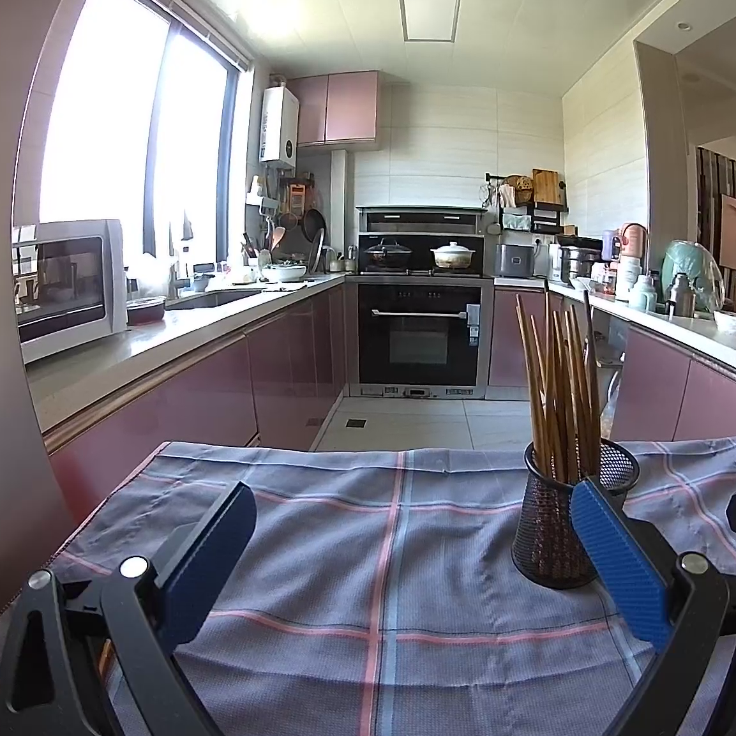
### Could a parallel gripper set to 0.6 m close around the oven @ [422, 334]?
nope

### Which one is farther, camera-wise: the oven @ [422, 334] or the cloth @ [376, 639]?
the oven

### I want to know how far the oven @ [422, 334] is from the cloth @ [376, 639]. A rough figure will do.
2.3 m

